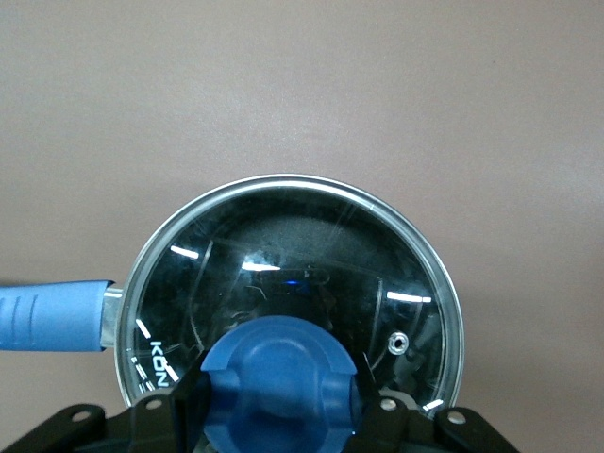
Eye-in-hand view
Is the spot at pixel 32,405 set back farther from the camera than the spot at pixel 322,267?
Yes.
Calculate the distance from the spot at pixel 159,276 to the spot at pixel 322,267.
A string stretched from the spot at pixel 159,276 to the spot at pixel 322,267 would measure 3.3 in.
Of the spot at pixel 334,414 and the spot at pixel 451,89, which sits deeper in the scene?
Comparing the spot at pixel 451,89 and the spot at pixel 334,414, the more distant object is the spot at pixel 451,89.
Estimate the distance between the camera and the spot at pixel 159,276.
The distance between the lens and the spot at pixel 159,276 is 7.1 in.
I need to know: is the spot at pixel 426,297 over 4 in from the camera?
Yes.
